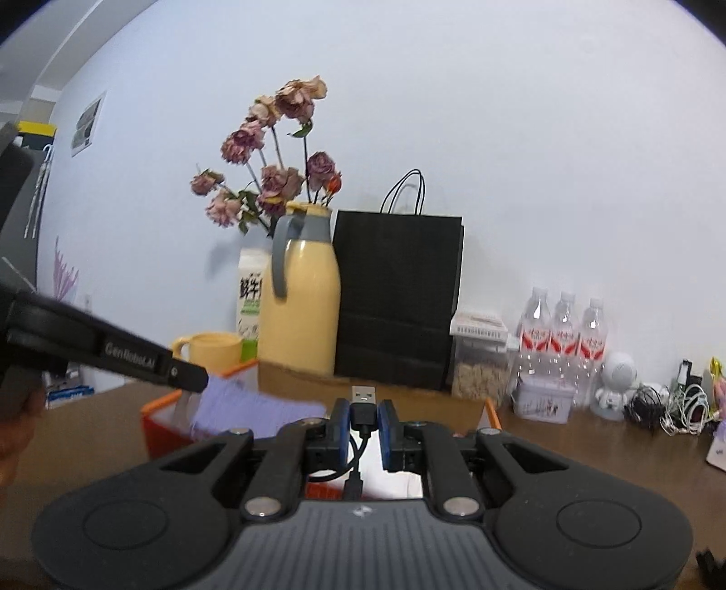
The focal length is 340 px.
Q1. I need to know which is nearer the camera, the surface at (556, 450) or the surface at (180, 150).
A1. Pretty sure it's the surface at (556, 450).

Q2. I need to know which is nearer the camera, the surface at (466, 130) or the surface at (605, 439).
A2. Pretty sure it's the surface at (605, 439).

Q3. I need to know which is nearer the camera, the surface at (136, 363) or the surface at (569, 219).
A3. Pretty sure it's the surface at (136, 363).

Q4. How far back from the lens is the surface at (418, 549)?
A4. I'd estimate 4.5cm.

